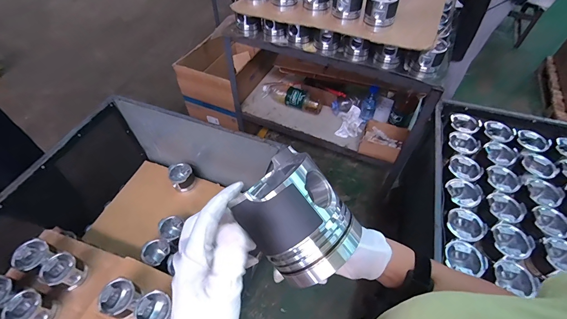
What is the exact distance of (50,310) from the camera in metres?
0.889

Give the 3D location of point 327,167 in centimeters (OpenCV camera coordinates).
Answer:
(26.9, 4.9, 179.9)

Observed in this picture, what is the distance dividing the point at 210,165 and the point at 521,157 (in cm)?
114.7

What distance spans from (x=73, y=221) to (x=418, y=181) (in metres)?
1.641

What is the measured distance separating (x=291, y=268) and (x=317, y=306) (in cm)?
111.8

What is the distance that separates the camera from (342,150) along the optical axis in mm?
1392

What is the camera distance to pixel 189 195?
1.296 metres

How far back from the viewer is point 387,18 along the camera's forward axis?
0.908m

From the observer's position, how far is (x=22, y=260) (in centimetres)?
91.8

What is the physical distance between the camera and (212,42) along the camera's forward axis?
1.649m

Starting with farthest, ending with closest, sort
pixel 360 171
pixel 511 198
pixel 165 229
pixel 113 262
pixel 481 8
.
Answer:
pixel 360 171 > pixel 481 8 > pixel 165 229 > pixel 113 262 > pixel 511 198

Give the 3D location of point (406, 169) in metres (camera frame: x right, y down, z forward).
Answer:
(0.569, 0.046, 1.359)

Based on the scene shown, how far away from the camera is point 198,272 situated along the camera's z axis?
0.229m

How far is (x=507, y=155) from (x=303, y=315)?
0.972 meters

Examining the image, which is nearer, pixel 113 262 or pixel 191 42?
pixel 113 262

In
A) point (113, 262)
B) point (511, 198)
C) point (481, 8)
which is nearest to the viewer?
point (511, 198)

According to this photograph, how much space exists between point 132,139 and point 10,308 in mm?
701

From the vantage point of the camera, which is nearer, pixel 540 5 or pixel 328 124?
pixel 328 124

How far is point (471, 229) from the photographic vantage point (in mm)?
829

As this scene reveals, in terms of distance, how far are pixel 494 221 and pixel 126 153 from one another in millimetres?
1434

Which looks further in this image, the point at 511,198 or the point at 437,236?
the point at 511,198

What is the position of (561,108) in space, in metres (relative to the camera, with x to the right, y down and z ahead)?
(1.718, -0.316, 1.806)

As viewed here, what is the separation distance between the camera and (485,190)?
0.902 meters
